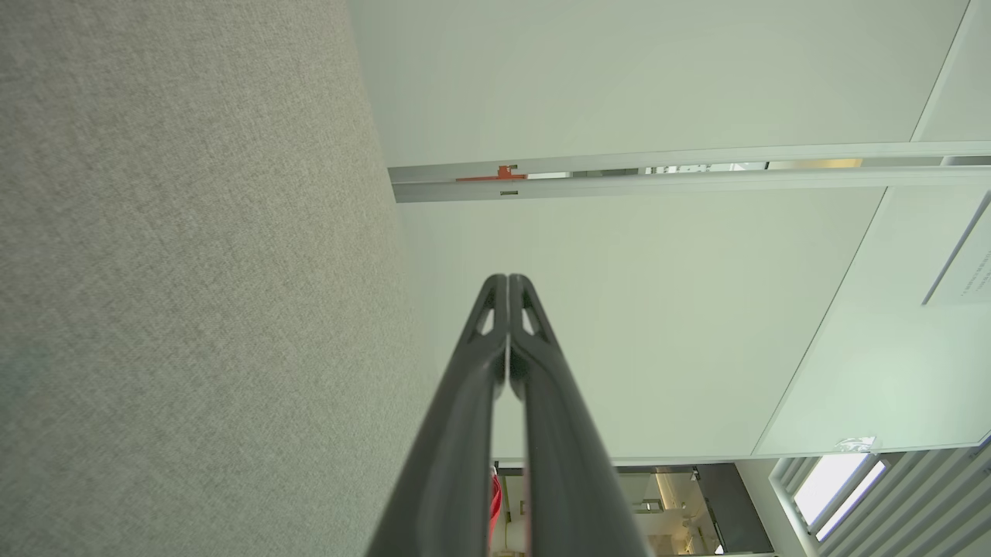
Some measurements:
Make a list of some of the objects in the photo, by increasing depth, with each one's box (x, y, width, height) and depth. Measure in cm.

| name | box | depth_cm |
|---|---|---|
| white panel | [350, 0, 617, 166] | 64.0 |
| white panel | [399, 188, 484, 271] | 89.9 |

